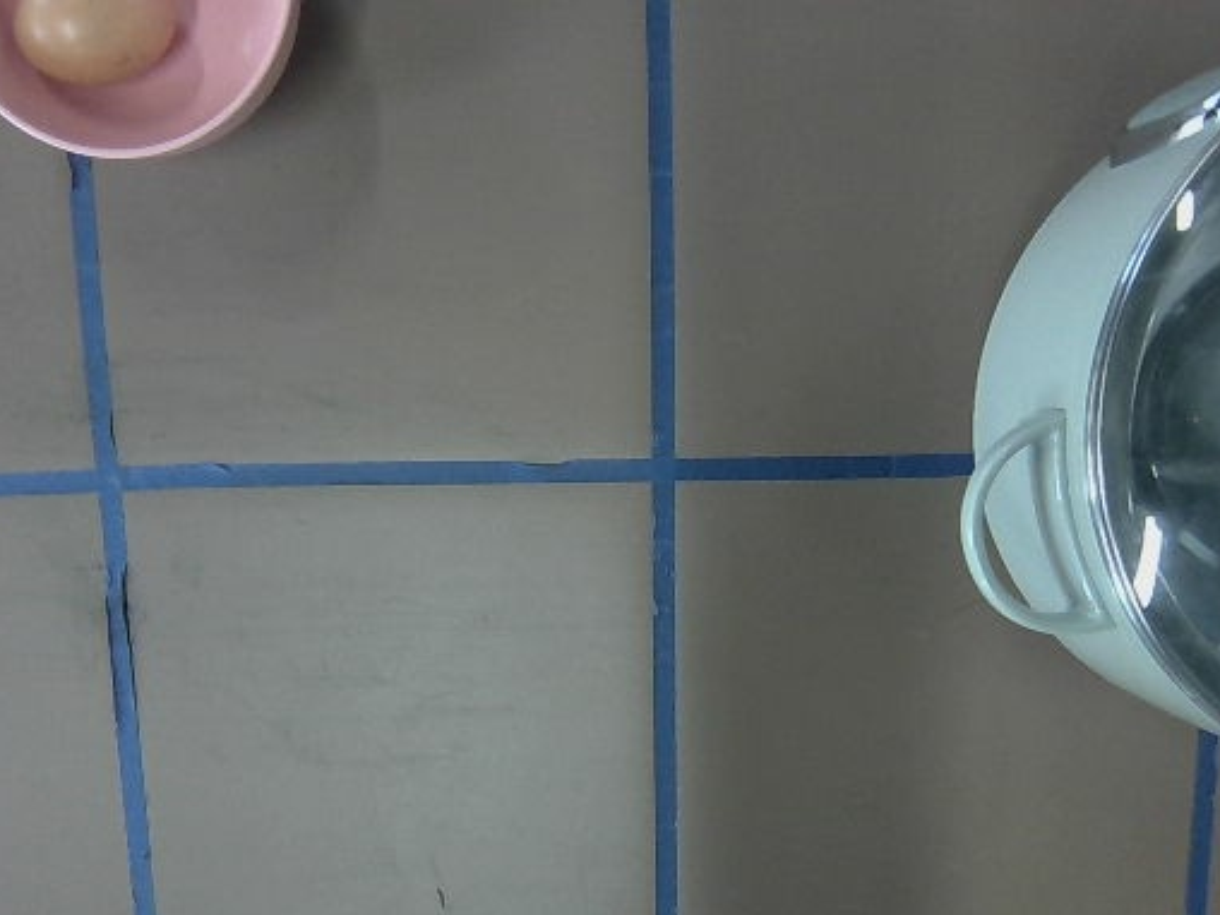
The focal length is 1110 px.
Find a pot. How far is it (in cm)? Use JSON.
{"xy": [1048, 313], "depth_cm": 37.5}
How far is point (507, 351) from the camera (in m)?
0.47
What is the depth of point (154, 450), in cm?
48.4
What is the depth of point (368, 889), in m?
0.51
